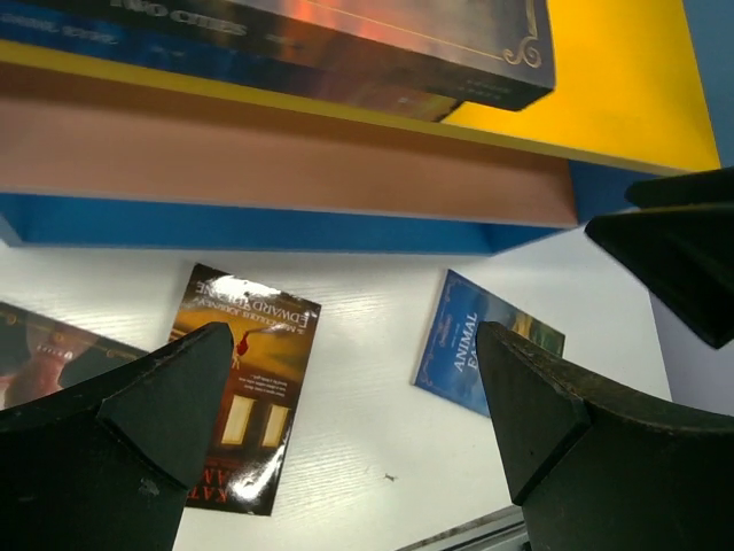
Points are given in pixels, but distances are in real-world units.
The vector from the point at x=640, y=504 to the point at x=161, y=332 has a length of 15.6 inches.
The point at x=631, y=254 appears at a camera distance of 8.7 inches.
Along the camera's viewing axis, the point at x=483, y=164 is 16.4 inches out.
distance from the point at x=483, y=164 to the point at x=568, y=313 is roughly 12.9 inches
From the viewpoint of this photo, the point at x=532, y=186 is 17.4 inches away.
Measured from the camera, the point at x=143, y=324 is 15.3 inches away.
